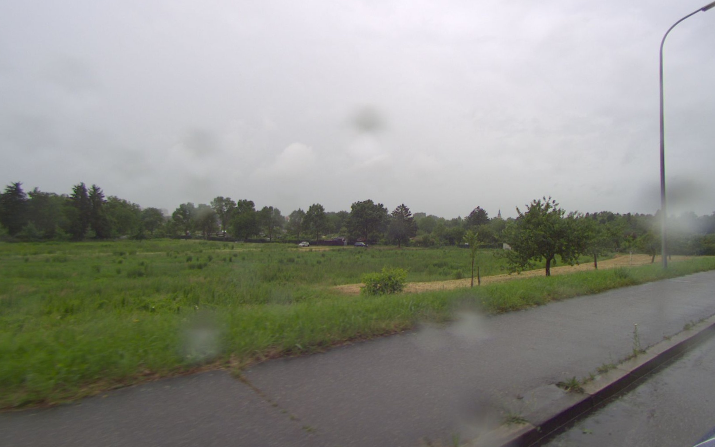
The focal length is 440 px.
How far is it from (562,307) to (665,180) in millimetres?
10675

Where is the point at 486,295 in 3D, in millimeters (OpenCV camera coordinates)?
(2185, 1182, 7501)

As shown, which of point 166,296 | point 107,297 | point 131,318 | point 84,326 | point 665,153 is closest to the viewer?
point 665,153

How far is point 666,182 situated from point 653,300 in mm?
8271

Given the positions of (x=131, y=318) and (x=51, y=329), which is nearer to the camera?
(x=51, y=329)

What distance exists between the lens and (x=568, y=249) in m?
33.4

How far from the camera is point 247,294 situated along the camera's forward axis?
2309 cm

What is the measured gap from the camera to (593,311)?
24.0ft

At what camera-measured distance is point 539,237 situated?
3461cm

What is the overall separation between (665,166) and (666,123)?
4.65 ft

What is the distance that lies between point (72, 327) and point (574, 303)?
17.1 m

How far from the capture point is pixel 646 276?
1225cm

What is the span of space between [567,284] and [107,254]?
248 ft

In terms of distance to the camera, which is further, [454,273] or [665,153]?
[454,273]

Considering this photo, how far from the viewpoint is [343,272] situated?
124ft

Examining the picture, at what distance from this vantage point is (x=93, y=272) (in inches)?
1491

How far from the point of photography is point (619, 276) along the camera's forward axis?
449 inches

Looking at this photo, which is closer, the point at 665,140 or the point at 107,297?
the point at 665,140

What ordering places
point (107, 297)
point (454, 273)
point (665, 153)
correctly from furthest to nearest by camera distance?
point (454, 273) → point (107, 297) → point (665, 153)

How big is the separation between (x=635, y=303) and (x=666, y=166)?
9.16 meters

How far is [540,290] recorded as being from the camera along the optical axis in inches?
340

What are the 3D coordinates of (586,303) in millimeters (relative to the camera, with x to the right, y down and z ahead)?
(4186, 1418, 8118)

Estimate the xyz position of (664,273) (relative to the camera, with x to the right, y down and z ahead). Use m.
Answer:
(9.24, 1.46, 13.45)
